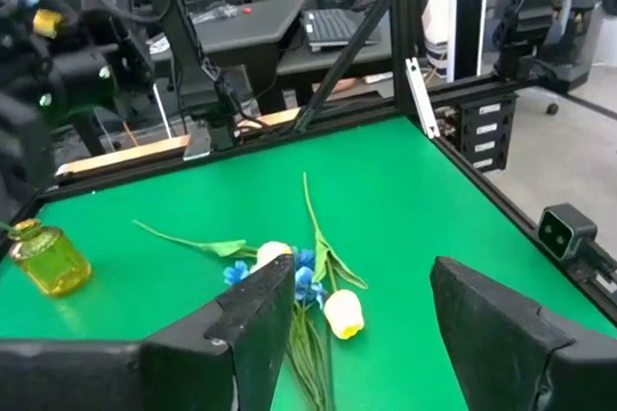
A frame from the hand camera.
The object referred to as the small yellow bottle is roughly 11cm long.
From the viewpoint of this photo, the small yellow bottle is 47cm away.
